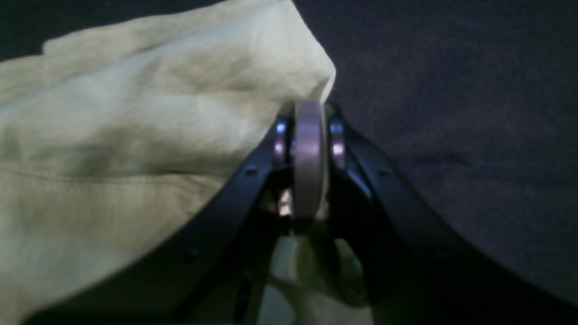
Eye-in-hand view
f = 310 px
- Say the depth of the point at (471, 80). Use inches. Number only.
= 5.8
- What distance is the point at (65, 68) from the camera at (inches)? Number only.
= 5.8
- Estimate the camera's range to the point at (447, 97). Use inches. Number only.
= 5.8
- How far from the camera would you say the point at (571, 190) is (inches)? Number only.
= 5.4
- Depth reading at the point at (574, 4) (inches)? Number only.
= 5.9
- Find the real distance, not the image one, between the point at (65, 68) and the point at (261, 158). Use inches. Number only.
= 4.6
- From the camera, how far is the point at (202, 168) (inches)? Number only.
= 5.4
